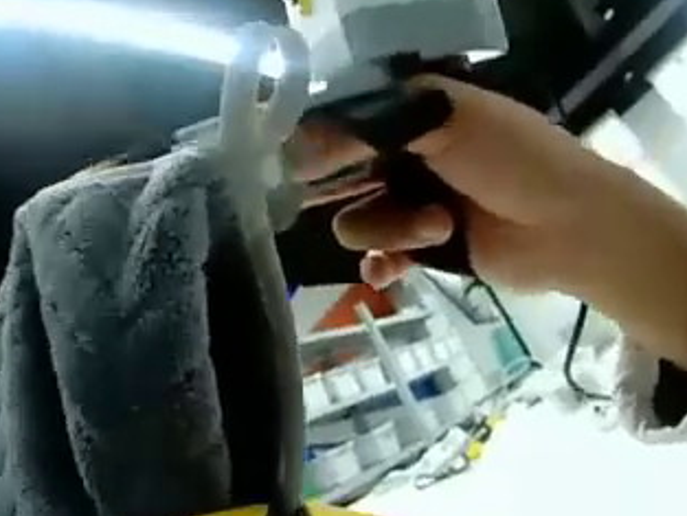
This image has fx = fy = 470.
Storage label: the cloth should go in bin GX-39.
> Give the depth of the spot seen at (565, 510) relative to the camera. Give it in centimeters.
~45.6 centimetres.
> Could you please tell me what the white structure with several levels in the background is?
It is a set of shelves.
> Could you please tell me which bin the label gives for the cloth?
The label gives bin GX-39.
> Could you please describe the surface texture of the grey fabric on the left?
It looks soft and fuzzy, like plush.
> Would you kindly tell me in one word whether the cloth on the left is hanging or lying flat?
Hanging
